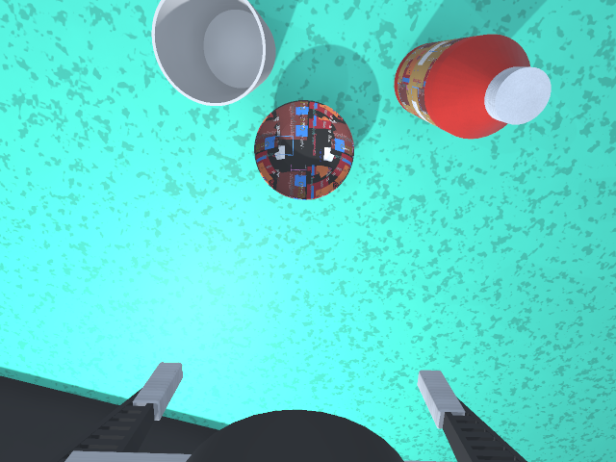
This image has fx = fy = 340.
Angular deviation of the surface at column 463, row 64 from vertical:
31 deg
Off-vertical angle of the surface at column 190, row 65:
2 deg
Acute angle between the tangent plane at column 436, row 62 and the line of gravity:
0 deg
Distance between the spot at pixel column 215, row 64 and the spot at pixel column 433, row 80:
8 inches
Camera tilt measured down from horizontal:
64 deg
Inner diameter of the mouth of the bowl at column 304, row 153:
4 inches
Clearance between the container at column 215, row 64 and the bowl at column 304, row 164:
1 inch
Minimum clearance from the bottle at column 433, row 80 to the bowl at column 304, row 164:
2 inches
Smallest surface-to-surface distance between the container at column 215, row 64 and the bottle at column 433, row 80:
5 inches
